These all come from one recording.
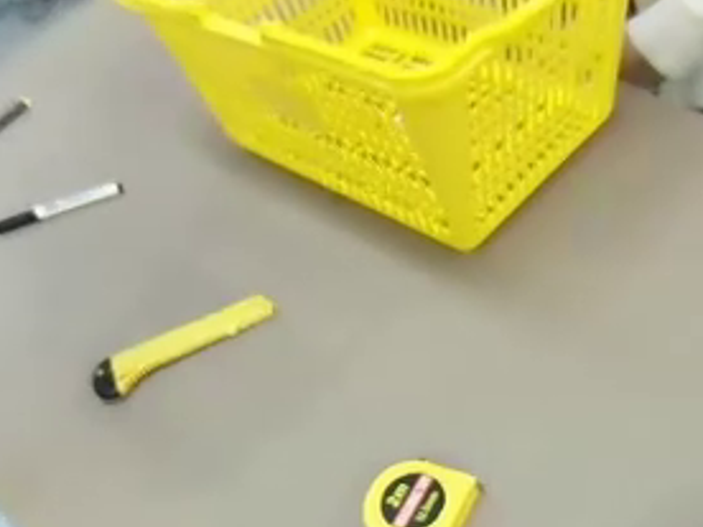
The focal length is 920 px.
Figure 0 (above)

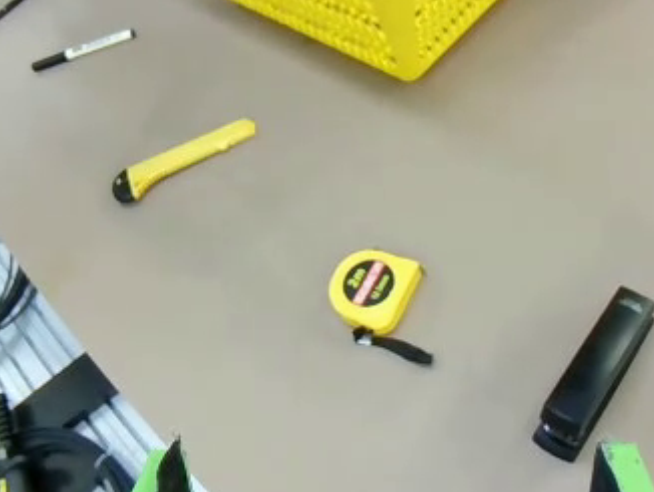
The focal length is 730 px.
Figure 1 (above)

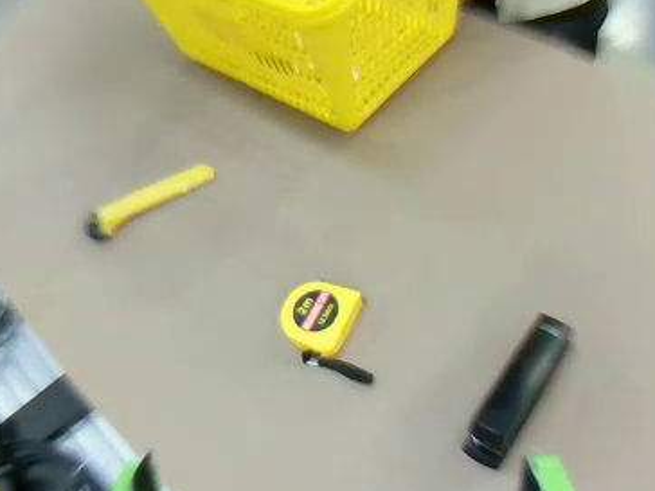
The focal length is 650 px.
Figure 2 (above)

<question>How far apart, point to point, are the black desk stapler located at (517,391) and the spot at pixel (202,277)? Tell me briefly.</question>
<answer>About 30.5 centimetres apart.</answer>
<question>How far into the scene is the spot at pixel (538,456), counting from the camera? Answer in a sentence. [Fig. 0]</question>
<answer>I'd say 54.2 centimetres.</answer>
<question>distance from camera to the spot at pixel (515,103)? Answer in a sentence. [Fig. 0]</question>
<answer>It's 59.2 centimetres away.</answer>
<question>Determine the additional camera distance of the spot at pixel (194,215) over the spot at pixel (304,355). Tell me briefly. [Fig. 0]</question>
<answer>Around 13.7 centimetres, I think.</answer>
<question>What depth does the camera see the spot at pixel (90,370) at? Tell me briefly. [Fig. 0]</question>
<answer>Depth: 69.5 centimetres.</answer>
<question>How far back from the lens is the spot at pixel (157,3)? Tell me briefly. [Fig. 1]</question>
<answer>Close to 81.8 centimetres.</answer>
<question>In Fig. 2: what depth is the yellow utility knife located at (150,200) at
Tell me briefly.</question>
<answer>65.4 centimetres from the camera.</answer>
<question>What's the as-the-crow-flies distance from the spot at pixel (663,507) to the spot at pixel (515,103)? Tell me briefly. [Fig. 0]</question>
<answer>Just about 27.2 centimetres.</answer>
